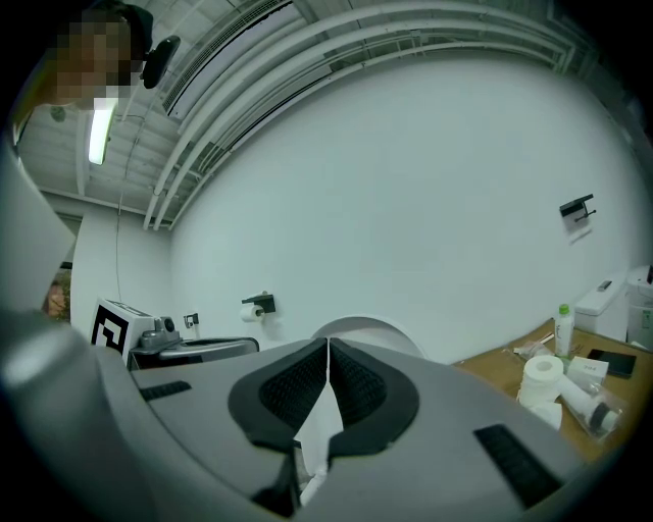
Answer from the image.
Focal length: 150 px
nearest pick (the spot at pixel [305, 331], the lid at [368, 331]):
the lid at [368, 331]
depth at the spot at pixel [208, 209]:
127.3 cm
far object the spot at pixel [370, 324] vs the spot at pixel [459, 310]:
the spot at pixel [459, 310]
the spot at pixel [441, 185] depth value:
51.0 cm
